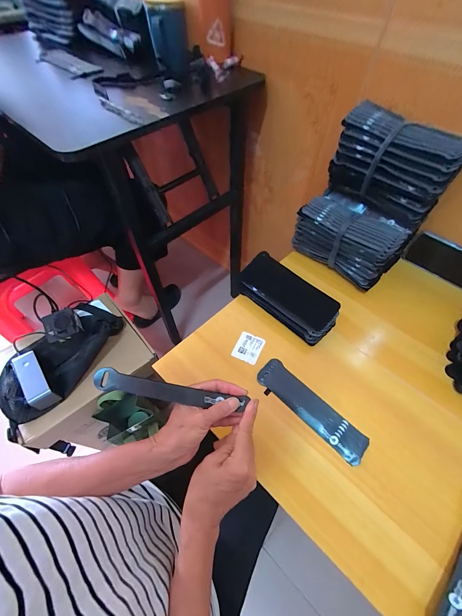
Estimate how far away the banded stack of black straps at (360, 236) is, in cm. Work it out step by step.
Opposite edges: (301, 208), (394, 264)
True span ~ 23.7 cm
Apparent span = sqrt((394 - 301)**2 + (264 - 208)**2) = 109 px
Focal length ~ 250 px
Depth = focal length * true span / apparent span = 250 * 23.7 / 109 = 54.4 cm
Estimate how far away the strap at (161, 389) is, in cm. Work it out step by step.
Opposite edges: (93, 377), (247, 404)
True span ~ 19.7 cm
Apparent span = sqrt((247 - 93)**2 + (404 - 377)**2) = 156 px
Depth = focal length * true span / apparent span = 250 * 19.7 / 156 = 31.6 cm
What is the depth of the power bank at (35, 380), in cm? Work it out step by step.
Opposite edges: (17, 355), (49, 408)
True span ~ 13.8 cm
Apparent span = sqrt((49 - 17)**2 + (408 - 355)**2) = 62 px
Depth = focal length * true span / apparent span = 250 * 13.8 / 62 = 55.6 cm
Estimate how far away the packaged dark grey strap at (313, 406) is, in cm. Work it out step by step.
Opposite edges: (262, 368), (363, 456)
True span ~ 22.5 cm
Apparent span = sqrt((363 - 262)**2 + (456 - 368)**2) = 134 px
Depth = focal length * true span / apparent span = 250 * 22.5 / 134 = 42.0 cm
